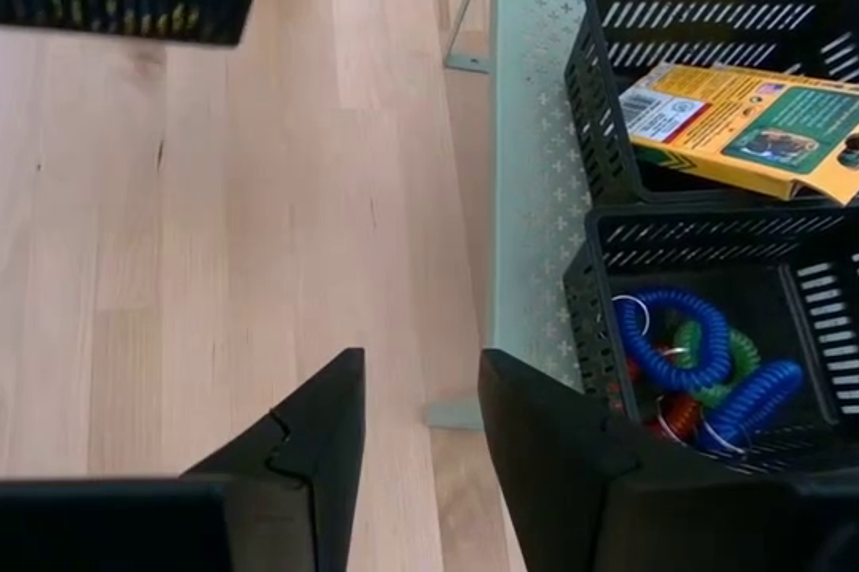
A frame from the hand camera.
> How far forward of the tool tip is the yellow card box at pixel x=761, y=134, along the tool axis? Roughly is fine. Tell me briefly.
139 mm or so.
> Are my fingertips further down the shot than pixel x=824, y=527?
No.
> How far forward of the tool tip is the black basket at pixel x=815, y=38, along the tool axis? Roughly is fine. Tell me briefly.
213 mm or so.
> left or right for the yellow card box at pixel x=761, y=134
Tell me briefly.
From what I can see, right.
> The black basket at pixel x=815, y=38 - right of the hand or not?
yes
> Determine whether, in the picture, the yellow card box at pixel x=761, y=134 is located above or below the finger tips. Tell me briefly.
The yellow card box at pixel x=761, y=134 appears above the finger tips in the picture.
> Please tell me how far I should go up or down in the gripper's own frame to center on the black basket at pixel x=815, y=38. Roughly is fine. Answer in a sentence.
It's 83 mm up.
